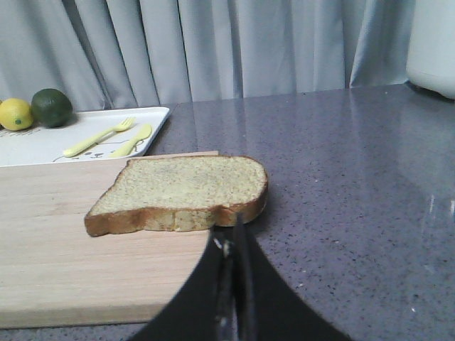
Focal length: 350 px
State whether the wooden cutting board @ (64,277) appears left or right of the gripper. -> left
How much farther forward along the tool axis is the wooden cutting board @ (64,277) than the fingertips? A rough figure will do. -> approx. 10 cm
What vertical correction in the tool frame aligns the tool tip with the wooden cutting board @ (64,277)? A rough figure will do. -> down 8 cm
